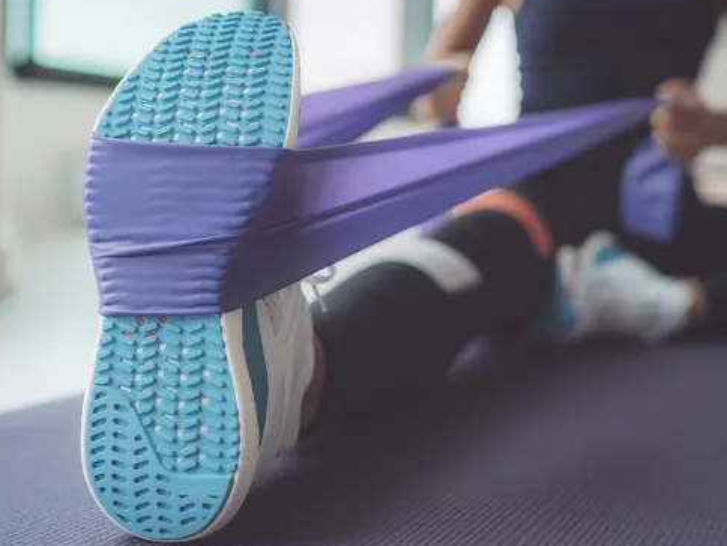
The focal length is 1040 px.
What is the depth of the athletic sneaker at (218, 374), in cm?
56.3
